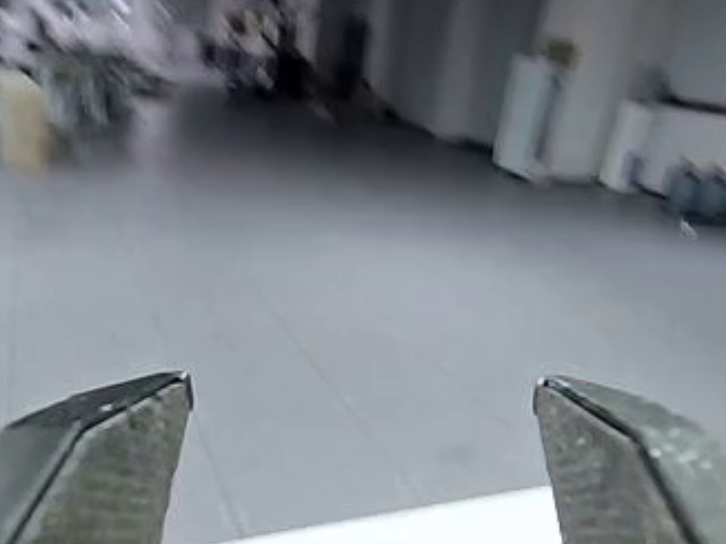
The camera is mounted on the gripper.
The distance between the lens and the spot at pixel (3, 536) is 5.6 cm.
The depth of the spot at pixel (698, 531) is 5.6 cm.
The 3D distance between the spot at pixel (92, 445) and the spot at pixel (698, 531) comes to 6.0 cm.
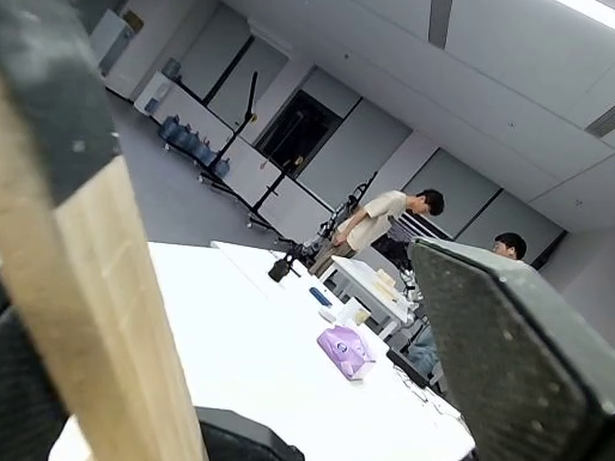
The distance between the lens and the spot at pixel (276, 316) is 86.1 cm.
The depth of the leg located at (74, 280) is 5.2 cm.
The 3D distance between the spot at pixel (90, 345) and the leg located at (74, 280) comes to 1.3 cm.
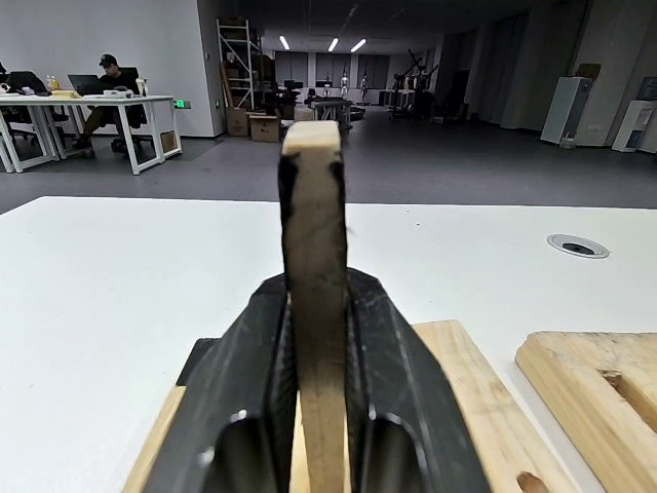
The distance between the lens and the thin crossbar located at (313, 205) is 6.3 cm.
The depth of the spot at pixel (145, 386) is 16.2 cm.
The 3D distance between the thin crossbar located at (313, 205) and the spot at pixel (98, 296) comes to 22.7 cm.
